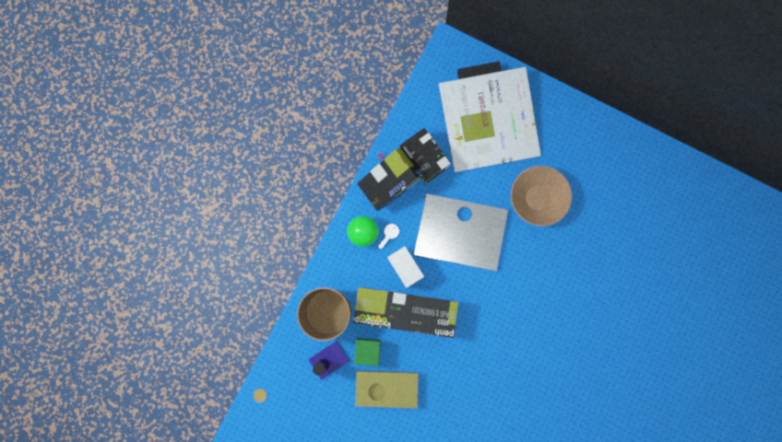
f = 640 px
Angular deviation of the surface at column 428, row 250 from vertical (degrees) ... 90°
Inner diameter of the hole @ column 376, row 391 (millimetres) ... 30 mm
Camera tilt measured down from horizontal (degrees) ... 84°
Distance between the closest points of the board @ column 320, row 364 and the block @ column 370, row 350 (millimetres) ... 11 mm
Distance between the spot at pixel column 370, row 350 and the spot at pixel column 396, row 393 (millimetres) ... 93 mm
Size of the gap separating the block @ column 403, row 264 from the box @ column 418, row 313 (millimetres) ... 12 mm
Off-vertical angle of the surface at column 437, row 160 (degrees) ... 90°
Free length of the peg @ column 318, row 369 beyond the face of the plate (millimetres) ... 63 mm
